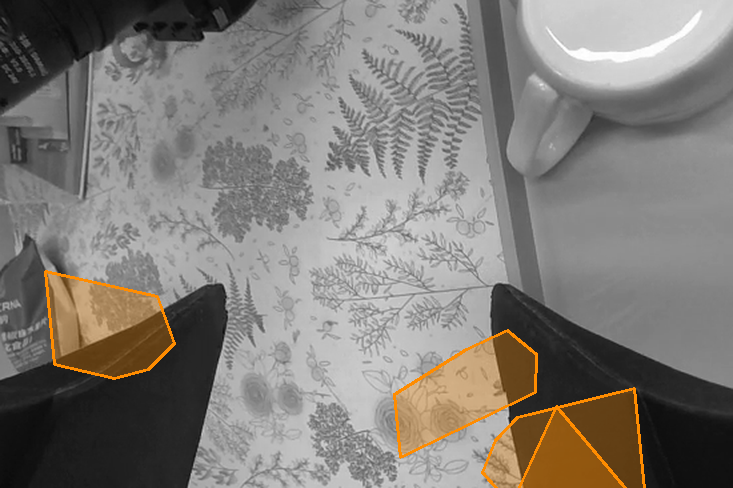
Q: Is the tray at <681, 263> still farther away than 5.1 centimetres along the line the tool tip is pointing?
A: yes
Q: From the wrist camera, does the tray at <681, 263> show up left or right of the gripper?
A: right
